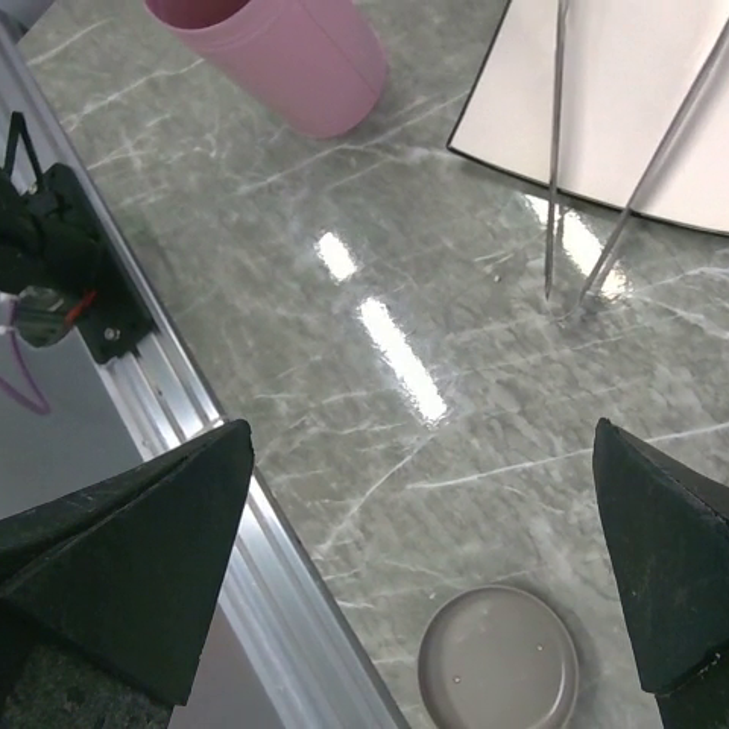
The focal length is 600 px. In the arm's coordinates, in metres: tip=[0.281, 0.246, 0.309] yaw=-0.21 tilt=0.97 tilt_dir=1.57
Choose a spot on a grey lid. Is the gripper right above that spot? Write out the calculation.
Grey lid: at (497, 659)
Spot straight below the gripper: (557, 413)
Error right in the picture: about -0.045 m
Error up in the picture: about -0.180 m
Picture right, in the arm's axes = (cos(yaw), sin(yaw)) = (cos(-0.21), sin(-0.21)) = (0.978, -0.208)
Picture up, in the arm's axes = (-sin(yaw), cos(yaw)) = (0.208, 0.978)
Move = error right * picture right + error up * picture up = -0.045 * (0.978, -0.208) + (-0.180) * (0.208, 0.978) = (-0.081, -0.167) m
Target = tip + move = (0.281, 0.246) + (-0.081, -0.167) = (0.200, 0.079) m
Distance to move = sqrt((-0.081)^2 + (-0.167)^2) = 0.186 m
Lined up (within 0.02 m)? 0.186 >= 0.02, so no
